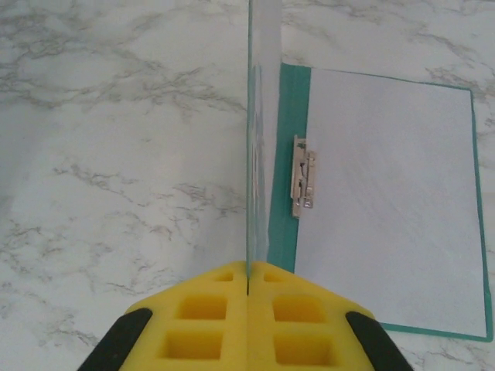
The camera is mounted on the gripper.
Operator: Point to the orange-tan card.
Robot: There isn't an orange-tan card in this view.
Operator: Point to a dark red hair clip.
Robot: I can't find the dark red hair clip in this picture.
Operator: Find the true width of the metal clip at (303,176).
Robot: I'd estimate 1.0 in.
Operator: From this vantage point, how far off is the teal spine strip at (290,116)?
Robot: Roughly 14.7 in.
